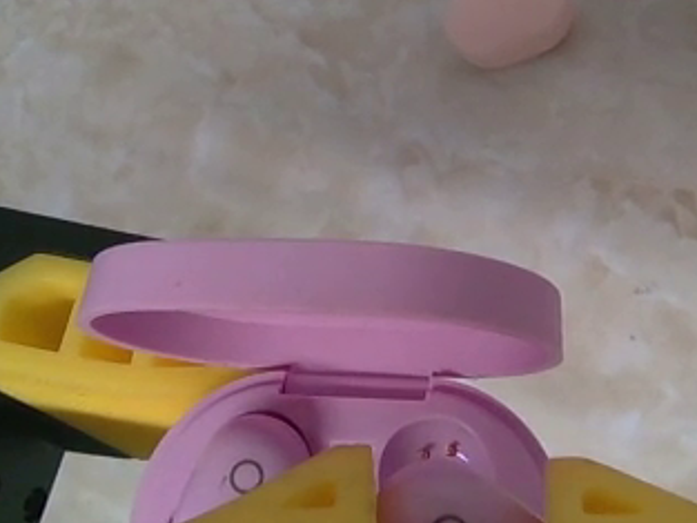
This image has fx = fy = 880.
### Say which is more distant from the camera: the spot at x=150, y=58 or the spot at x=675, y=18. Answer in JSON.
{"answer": "spot at x=150, y=58"}

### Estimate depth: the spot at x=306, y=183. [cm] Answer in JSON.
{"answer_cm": 44.8}

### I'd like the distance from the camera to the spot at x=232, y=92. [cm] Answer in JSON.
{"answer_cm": 48.1}

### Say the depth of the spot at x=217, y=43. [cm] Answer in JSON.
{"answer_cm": 49.4}

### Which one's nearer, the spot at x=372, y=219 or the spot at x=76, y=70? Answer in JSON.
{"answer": "spot at x=372, y=219"}

